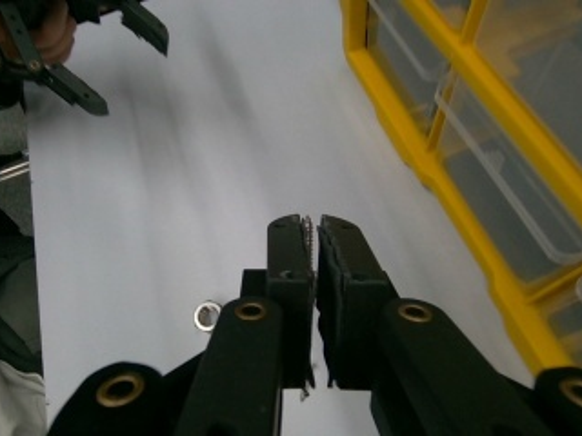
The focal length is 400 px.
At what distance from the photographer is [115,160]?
1.174ft

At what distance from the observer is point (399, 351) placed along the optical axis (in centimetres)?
6.3

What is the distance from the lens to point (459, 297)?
0.892 ft

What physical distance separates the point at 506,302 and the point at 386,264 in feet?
0.254

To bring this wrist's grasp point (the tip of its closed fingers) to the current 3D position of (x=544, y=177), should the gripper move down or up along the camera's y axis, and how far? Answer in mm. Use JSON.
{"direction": "up", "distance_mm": 25}

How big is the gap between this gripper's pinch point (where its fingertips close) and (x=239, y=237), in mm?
203

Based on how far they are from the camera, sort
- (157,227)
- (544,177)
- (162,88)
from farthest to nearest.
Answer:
(162,88) → (157,227) → (544,177)

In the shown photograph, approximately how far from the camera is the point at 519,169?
0.645ft

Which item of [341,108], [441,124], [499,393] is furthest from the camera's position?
[341,108]

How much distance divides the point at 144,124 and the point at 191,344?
216mm

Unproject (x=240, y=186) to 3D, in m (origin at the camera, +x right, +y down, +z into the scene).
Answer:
(-0.042, -0.027, 0.332)

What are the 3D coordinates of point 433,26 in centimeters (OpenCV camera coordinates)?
(7.9, -10.7, 22.4)

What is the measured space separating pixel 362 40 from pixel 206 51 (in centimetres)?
16.6

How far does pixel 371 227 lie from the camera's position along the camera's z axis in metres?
0.301

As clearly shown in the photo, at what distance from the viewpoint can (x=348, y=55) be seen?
0.354 m

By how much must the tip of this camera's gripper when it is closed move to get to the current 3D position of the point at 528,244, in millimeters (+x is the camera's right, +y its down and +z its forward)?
(127, 8, 110)

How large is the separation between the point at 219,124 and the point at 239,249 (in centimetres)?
12.9

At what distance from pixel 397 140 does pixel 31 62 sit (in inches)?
10.37

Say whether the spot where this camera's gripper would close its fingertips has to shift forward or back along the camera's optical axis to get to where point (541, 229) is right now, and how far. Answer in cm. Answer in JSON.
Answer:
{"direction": "forward", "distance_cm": 7.8}

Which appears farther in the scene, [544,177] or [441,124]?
[441,124]

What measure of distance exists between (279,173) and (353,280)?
0.265 m

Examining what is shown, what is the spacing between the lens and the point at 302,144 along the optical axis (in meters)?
0.343

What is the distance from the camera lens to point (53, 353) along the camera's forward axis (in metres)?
0.285

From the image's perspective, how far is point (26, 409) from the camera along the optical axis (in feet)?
1.127

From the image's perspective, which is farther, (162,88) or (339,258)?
(162,88)

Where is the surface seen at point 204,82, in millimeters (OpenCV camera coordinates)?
(-86, -135, 390)

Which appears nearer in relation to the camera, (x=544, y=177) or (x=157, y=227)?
(x=544, y=177)
